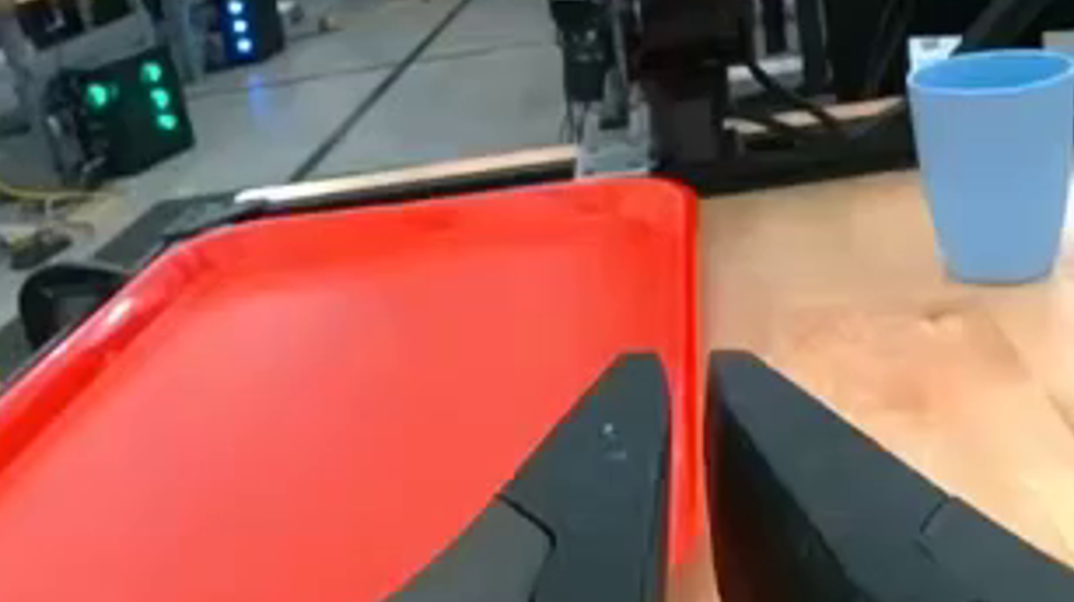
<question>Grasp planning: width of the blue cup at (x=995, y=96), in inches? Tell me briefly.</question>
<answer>Measured across, the blue cup at (x=995, y=96) comes to 2.7 in.</answer>
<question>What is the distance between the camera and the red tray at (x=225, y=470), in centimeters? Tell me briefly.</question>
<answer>Looking through the camera, the red tray at (x=225, y=470) is about 50.0 cm away.</answer>
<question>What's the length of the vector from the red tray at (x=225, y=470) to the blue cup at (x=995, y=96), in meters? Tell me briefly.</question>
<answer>From the red tray at (x=225, y=470) to the blue cup at (x=995, y=96) it is 0.381 m.</answer>
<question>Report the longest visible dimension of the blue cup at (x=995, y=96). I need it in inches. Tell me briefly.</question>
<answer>Taking its longest dimension, the blue cup at (x=995, y=96) measures about 4.4 in.</answer>
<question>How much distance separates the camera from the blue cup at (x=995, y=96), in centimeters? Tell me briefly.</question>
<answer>The blue cup at (x=995, y=96) lies at roughly 50.9 cm from the camera.</answer>
